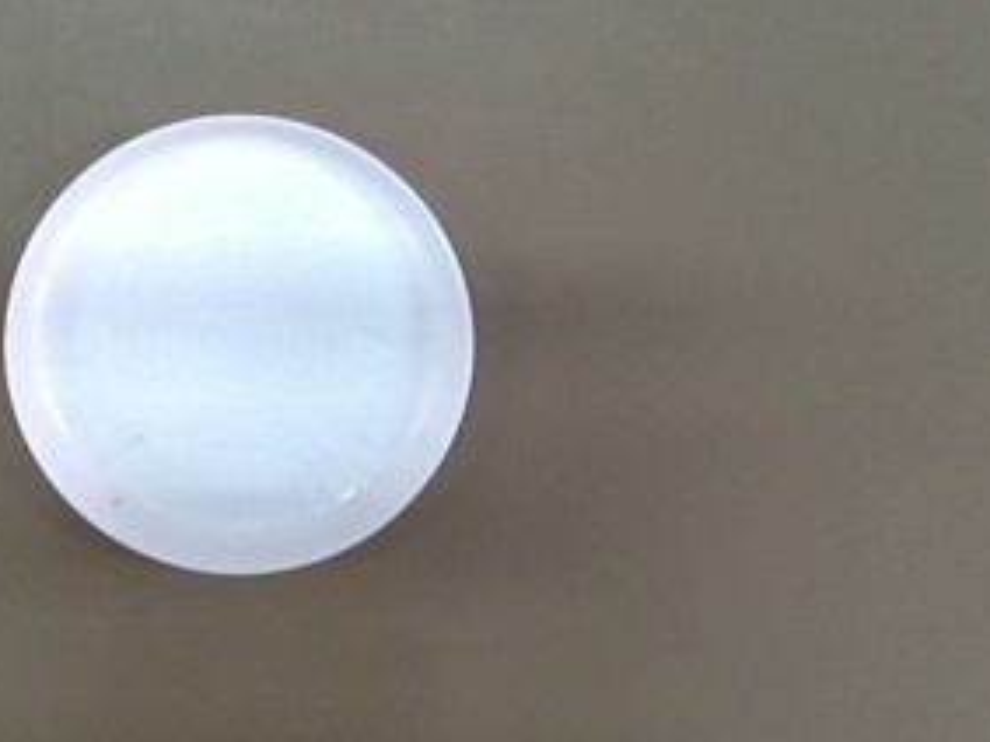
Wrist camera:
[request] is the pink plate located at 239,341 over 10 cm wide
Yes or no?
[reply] yes
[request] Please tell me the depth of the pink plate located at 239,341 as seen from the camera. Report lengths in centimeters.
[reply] 54.7
